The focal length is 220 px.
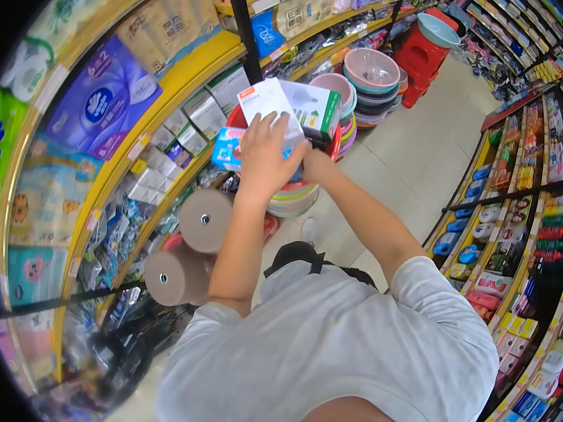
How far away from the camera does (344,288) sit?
35.4 cm

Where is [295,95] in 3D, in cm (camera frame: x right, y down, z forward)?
(3.1, -31.1, 52.1)

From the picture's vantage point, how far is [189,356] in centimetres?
20.4

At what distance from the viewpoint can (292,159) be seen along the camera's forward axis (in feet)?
1.17

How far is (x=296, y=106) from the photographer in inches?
20.61

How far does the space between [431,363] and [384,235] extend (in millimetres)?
243

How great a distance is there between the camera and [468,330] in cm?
14.9

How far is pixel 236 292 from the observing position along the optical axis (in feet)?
1.20

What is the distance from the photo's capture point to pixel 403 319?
21.3 centimetres

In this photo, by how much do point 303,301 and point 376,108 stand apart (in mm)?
1188

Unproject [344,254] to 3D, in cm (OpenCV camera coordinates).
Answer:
(40.4, 28.1, 133.2)

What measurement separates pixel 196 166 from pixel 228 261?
622 mm

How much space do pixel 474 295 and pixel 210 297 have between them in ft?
3.31

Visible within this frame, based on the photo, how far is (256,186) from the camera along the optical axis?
1.130ft

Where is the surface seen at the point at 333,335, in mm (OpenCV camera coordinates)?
(59, 147, 219)

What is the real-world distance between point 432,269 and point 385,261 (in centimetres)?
9.8

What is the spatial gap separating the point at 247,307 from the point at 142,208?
0.64 meters

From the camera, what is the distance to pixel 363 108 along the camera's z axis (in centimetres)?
108.1
